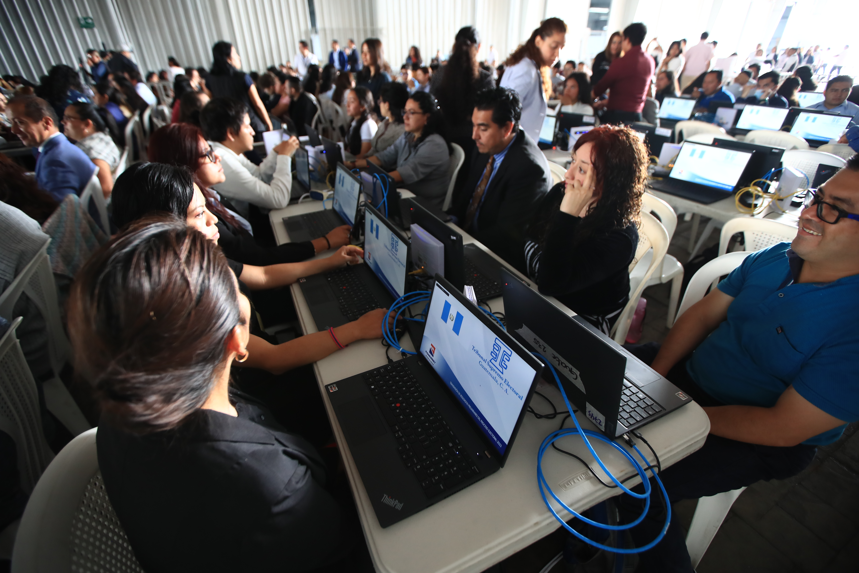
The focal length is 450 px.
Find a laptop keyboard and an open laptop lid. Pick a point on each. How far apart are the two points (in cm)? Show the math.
Laptop keyboard: pixel (419, 430), depth ≈ 82.9 cm
Open laptop lid: pixel (478, 366), depth ≈ 77.6 cm
Offset in the image plane ≈ 16.4 cm
Depth offset = 82.9 − 77.6 = 5.3 cm
Straight-line distance = √(offset in the image plane² + depth offset²) = √(16.4² + 5.3²) = 17.2 cm
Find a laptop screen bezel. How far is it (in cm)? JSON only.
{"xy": [512, 344], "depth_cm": 68.8}
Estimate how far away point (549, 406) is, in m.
0.895
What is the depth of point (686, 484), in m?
0.978
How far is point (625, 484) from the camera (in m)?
0.774
